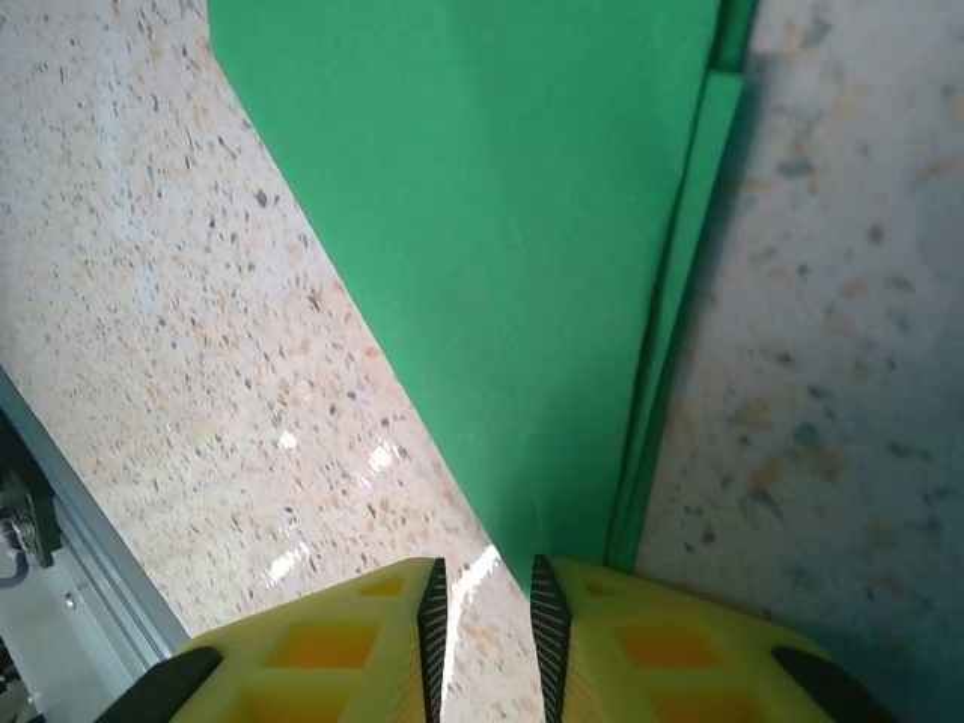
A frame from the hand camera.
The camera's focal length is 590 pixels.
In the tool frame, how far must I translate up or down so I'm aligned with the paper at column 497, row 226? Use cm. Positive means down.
-5.4

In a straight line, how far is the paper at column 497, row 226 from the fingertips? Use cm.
5.5

